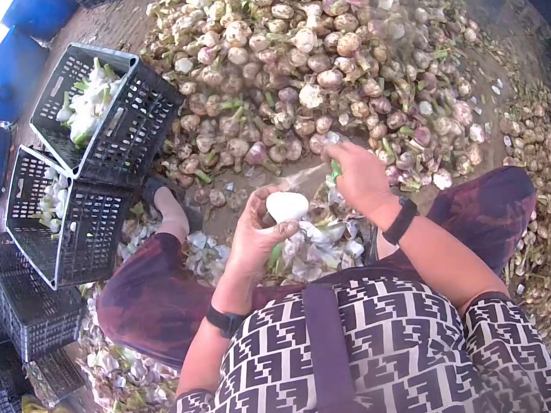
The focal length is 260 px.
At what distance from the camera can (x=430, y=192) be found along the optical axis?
67.2cm

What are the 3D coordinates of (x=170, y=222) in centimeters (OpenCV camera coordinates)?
(-25.9, 3.8, 60.5)

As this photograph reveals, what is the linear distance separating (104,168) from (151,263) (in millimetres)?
263

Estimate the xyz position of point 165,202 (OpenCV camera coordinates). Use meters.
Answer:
(-0.291, -0.011, 0.649)

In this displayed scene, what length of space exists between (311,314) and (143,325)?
0.24 meters

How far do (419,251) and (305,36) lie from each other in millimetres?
481

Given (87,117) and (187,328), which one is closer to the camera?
(187,328)

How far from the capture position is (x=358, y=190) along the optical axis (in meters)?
0.33

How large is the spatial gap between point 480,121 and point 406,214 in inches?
27.82

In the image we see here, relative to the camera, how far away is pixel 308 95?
56.7cm

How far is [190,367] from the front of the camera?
29.8cm

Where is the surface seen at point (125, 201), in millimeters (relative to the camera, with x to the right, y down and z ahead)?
(-415, -15, 632)

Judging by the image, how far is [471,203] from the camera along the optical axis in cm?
36.3

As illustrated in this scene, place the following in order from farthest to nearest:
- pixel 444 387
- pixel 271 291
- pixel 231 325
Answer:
pixel 271 291
pixel 231 325
pixel 444 387

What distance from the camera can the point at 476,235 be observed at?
354 mm

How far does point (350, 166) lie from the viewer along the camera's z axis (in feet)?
1.10

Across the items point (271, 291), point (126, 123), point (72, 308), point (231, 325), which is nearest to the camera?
point (231, 325)

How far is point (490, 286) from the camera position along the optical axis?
235mm

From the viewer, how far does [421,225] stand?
316 millimetres

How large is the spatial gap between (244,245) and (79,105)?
25.98 inches

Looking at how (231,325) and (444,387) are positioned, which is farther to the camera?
(231,325)

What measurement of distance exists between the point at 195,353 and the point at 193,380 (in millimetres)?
42

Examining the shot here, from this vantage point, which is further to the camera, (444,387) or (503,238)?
(503,238)
